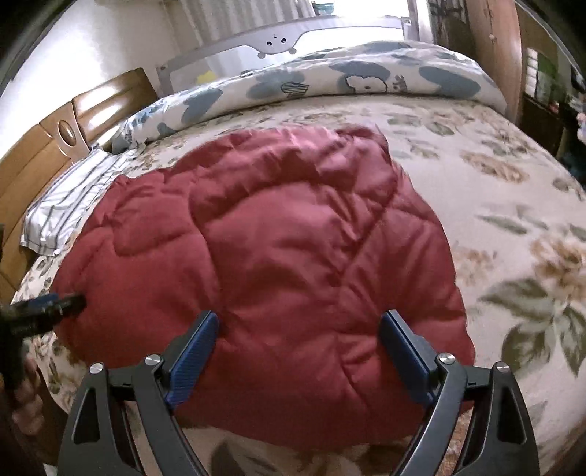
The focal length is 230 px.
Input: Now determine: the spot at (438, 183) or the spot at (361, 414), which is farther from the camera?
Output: The spot at (438, 183)
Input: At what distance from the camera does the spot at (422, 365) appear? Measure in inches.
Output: 2.6 inches
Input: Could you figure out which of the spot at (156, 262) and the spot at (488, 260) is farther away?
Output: The spot at (488, 260)
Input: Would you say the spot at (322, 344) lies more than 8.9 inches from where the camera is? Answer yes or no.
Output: No
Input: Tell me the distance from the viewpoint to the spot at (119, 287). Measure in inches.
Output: 4.7 inches
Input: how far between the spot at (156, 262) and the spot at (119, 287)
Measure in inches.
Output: 1.4 inches
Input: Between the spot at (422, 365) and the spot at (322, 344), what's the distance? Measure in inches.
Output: 1.9 inches
